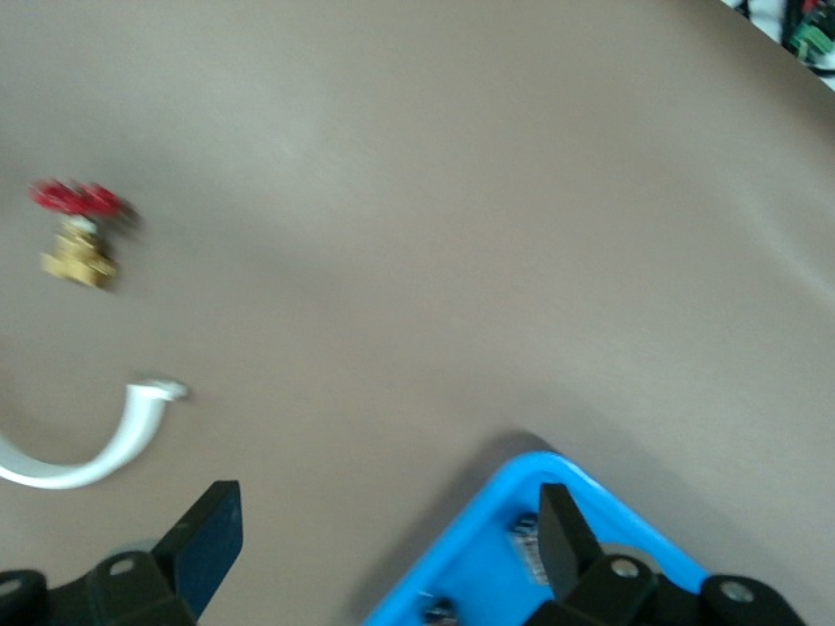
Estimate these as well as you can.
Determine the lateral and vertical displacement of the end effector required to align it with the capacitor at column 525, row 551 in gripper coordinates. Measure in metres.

0.089 right, 0.134 down

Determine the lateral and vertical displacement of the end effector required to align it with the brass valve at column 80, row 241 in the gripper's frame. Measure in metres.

0.245 left, 0.101 up

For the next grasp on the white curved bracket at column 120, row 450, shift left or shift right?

left

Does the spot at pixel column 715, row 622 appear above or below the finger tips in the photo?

below

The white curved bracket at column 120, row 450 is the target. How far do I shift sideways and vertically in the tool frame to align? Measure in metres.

0.224 left, 0.060 down

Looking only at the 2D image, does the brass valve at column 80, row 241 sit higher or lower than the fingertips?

higher

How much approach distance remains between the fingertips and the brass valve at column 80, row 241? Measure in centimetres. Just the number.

21.9

